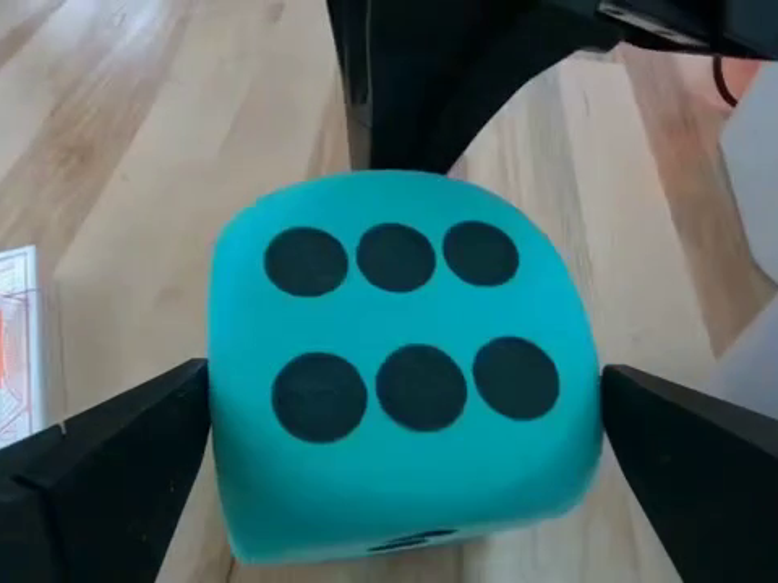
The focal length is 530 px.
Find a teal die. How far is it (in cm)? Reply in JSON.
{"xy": [404, 361], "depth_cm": 10.0}
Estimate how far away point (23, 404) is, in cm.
15.7
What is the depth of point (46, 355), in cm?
17.2
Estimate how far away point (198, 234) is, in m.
0.23
